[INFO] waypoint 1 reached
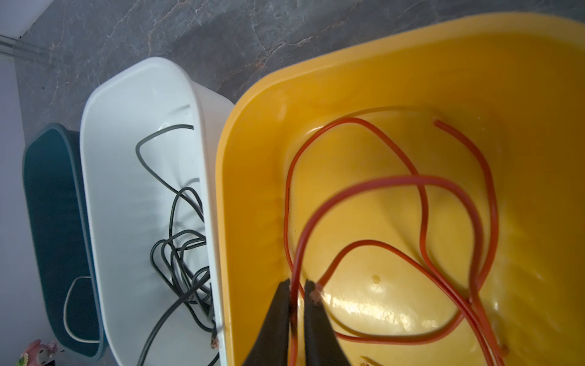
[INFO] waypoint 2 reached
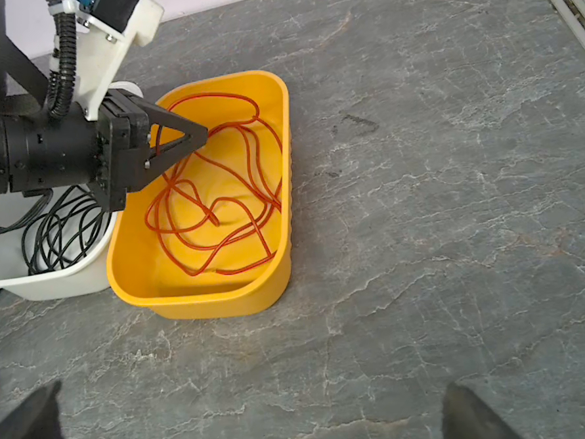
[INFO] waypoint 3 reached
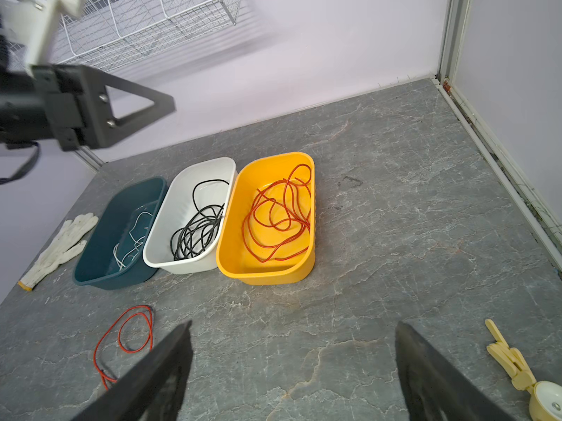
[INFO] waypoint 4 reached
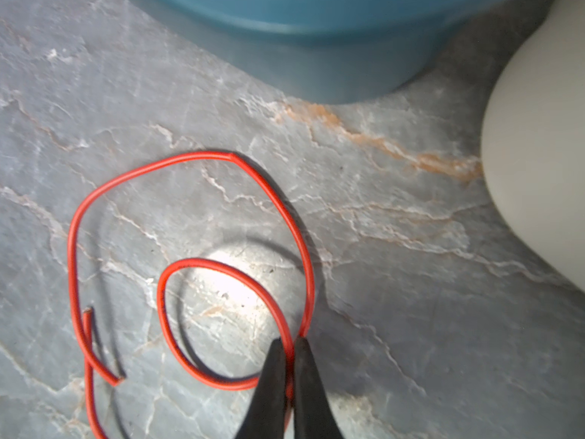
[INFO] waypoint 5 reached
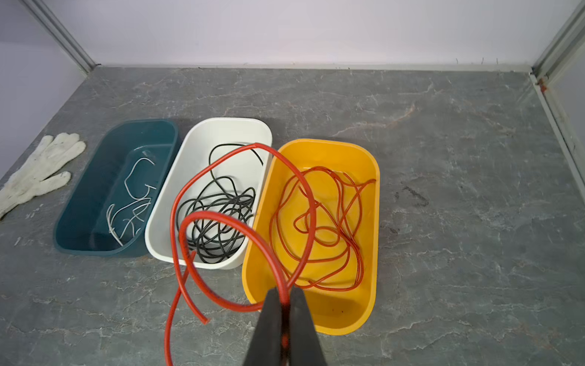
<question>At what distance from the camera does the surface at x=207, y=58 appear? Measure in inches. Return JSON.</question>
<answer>{"value_in": 25.8}</answer>
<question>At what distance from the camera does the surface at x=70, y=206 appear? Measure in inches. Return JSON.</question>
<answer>{"value_in": 16.2}</answer>
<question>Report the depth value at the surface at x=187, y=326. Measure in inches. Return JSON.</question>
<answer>{"value_in": 14.5}</answer>
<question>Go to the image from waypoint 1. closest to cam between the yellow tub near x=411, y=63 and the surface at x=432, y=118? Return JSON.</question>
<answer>{"value": "yellow tub near x=411, y=63"}</answer>
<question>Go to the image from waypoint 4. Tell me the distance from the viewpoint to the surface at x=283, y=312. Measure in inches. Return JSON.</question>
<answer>{"value_in": 4.2}</answer>
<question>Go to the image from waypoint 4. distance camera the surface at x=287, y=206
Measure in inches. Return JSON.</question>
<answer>{"value_in": 4.0}</answer>
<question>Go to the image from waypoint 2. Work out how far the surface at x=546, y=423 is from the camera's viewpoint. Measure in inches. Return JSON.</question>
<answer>{"value_in": 12.7}</answer>
